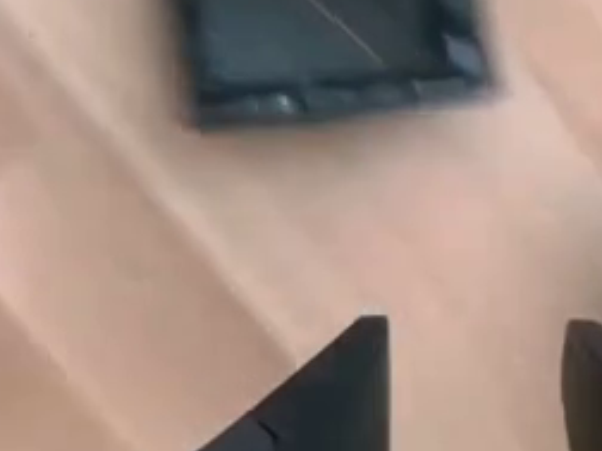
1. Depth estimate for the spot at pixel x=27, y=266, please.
29.5 centimetres
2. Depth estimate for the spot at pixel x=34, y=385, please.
29.0 centimetres
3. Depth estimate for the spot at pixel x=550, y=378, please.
18.6 centimetres
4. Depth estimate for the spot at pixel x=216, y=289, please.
31.3 centimetres
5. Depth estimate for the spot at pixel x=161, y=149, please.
16.9 centimetres
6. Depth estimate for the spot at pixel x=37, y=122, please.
30.1 centimetres
